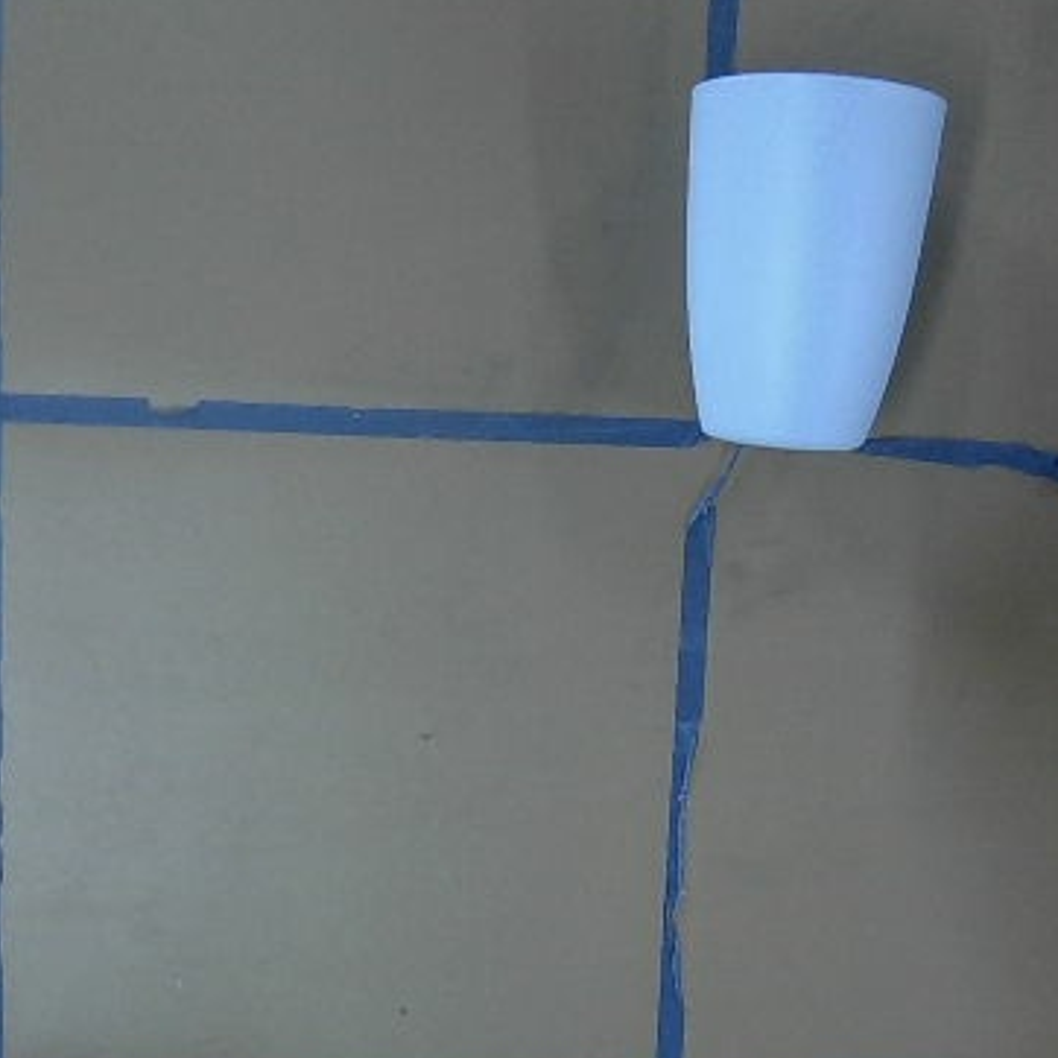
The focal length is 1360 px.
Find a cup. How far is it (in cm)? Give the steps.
Position in the image: (808, 162)
Edges: (788, 445), (821, 75)
Size in pixels = sqrt((821 - 788)^2 + (445 - 75)^2) = 371 px
Real size: about 10.6 cm
Depth = focal length * real size / size in pixels = 1360 * 10.6 / 371 = 38.9 cm
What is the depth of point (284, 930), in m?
0.481
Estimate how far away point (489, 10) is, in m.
0.448
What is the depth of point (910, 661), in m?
0.480
